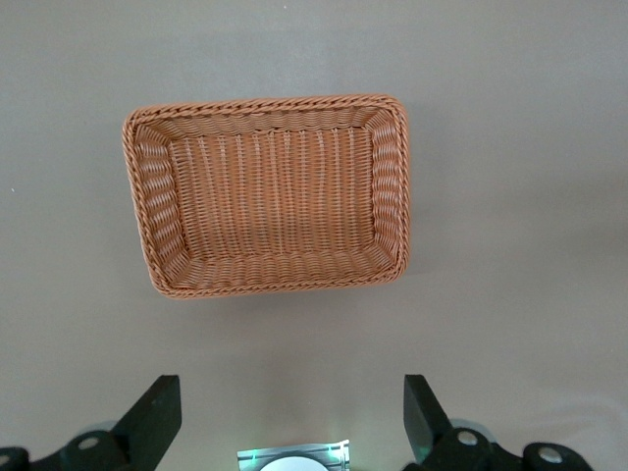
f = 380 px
how far sideways is the brown basket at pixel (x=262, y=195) from the tool tip
Use cm.
=> 6.7 to the left
